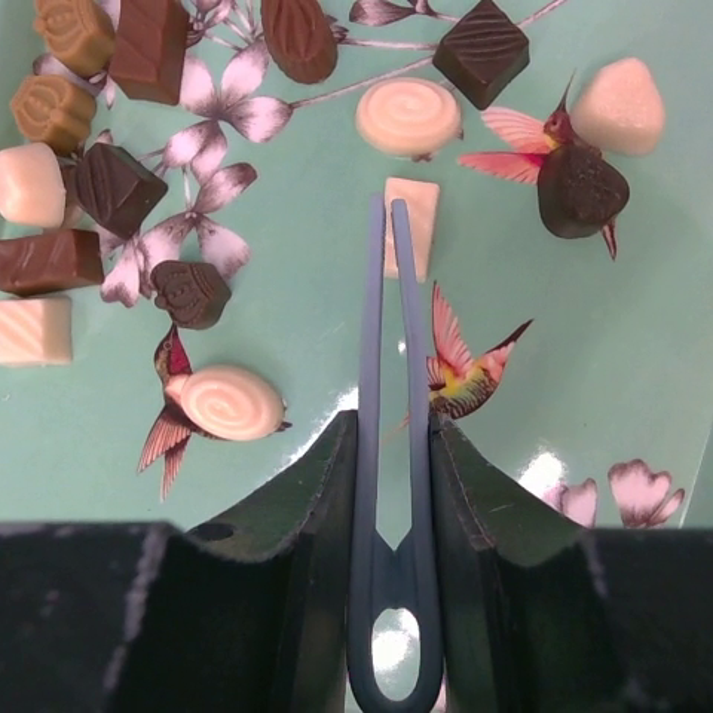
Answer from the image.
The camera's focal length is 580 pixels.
Left/right direction to push the dark chocolate at x=581, y=192 to the cream bar at x=27, y=333: left.
The horizontal direction the dark chocolate at x=581, y=192 must move in the image to reach the brown rectangular chocolate at x=54, y=260 is left.
In image terms, the vertical direction the cream bar at x=27, y=333 must move to reach the dark chocolate at x=581, y=192 is up.
